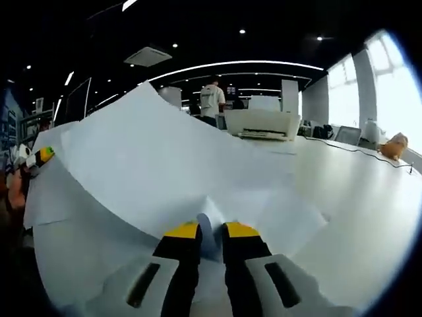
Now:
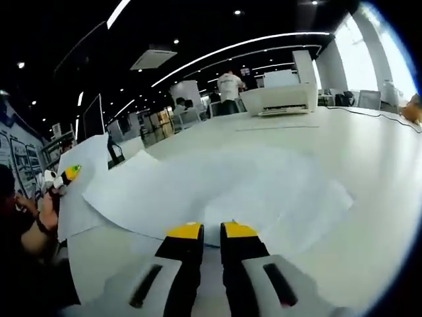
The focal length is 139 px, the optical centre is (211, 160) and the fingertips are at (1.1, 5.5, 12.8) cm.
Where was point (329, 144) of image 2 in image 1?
[305, 172]
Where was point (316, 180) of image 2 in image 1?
[292, 201]
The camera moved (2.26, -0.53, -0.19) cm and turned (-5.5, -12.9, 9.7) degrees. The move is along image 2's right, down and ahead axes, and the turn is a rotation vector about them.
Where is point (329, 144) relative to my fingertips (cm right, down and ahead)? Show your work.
Same point in image 1: (305, 172)
Lens distortion: too large to triangulate
Depth by eye: about 20.7 cm
Right of the camera: about 24.2 cm
Down from the camera: about -3.2 cm
From the fingertips = (right, down, depth) - fingertips = (24.2, -3.2, 20.7) - (1.1, 5.5, 12.8) = (23.1, -8.7, 7.9) cm
Between the fingers? no
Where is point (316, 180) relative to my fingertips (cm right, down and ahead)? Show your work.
Same point in image 1: (292, 201)
Lens distortion: too large to triangulate
Depth by eye: about 13.8 cm
Right of the camera: about 13.3 cm
Down from the camera: about 2.5 cm
From the fingertips = (right, down, depth) - fingertips = (13.3, 2.5, 13.8) - (1.1, 5.5, 12.8) = (12.2, -3.0, 1.0) cm
Between the fingers? no
